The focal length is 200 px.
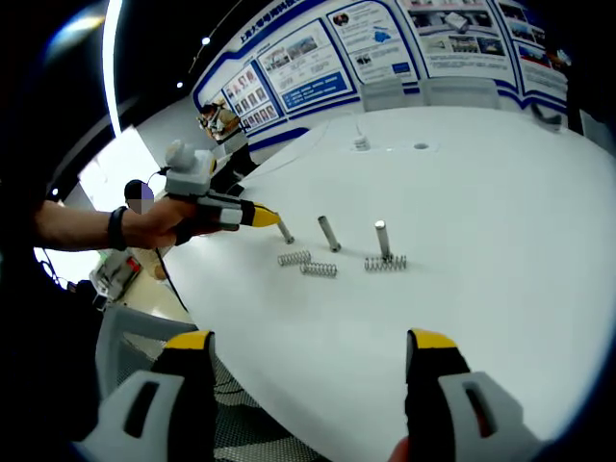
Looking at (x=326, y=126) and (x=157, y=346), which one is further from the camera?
(x=157, y=346)

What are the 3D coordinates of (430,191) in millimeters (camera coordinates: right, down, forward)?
(204, -81, 299)

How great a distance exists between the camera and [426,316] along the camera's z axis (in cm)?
17.1

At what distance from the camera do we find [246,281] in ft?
1.062

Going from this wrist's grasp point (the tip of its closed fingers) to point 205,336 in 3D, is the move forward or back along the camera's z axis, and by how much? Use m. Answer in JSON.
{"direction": "back", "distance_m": 0.030}

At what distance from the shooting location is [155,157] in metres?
2.992

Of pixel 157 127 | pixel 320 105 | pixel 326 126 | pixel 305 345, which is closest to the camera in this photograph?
pixel 305 345

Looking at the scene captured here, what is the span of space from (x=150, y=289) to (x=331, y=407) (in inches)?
129.55

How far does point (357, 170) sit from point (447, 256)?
30.7 centimetres

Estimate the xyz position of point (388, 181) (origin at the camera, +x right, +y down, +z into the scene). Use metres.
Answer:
(0.151, -0.112, 0.369)

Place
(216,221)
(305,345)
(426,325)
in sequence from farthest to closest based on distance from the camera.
(216,221)
(305,345)
(426,325)

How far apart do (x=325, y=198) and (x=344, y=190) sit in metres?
0.042

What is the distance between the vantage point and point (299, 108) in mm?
2365

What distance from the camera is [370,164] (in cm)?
45.4

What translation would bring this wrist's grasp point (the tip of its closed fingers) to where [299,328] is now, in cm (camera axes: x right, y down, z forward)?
(-1.8, 4.5, 9.7)

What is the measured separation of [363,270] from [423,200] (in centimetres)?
16.0

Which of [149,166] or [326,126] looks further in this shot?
[149,166]

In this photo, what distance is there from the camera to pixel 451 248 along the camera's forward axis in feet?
0.688

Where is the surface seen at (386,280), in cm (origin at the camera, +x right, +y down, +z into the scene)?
(8.7, 4.9, 22.3)

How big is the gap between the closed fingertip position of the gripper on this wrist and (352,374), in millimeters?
85

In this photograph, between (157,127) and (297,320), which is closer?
(297,320)

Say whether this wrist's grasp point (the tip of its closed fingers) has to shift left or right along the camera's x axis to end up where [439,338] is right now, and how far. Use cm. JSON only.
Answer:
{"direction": "right", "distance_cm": 6.9}

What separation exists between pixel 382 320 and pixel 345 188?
296 mm

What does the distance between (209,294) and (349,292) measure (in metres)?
0.267

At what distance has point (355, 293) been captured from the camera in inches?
9.02

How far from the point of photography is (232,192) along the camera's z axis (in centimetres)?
66.6

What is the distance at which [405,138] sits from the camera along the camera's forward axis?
500mm
